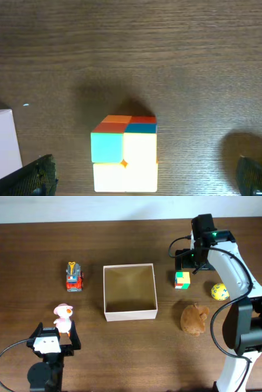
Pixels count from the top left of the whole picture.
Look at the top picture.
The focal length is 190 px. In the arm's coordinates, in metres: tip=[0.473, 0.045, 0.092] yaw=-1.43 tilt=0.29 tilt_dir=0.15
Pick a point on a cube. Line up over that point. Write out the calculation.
Cube: pixel (126, 152)
Going straight down, the gripper lands at: (149, 131)
Offset right in the image ~ -0.016 m
Offset up in the image ~ -0.016 m
Image right, in the arm's axes = (cos(yaw), sin(yaw)) = (cos(-1.43), sin(-1.43)) = (0.140, -0.990)
Image up, in the arm's axes = (-sin(yaw), cos(yaw)) = (0.990, 0.140)
Move = offset right * image right + offset up * image up = -0.016 * (0.140, -0.990) + (-0.016) * (0.990, 0.140) = (-0.018, 0.014) m
Goal = tip + move = (0.473, 0.045) + (-0.018, 0.014) = (0.455, 0.059) m
Length of the move = sqrt((-0.018)**2 + 0.014**2) = 0.023 m
Already lined up (within 0.02 m)? 0.023 >= 0.02, so no
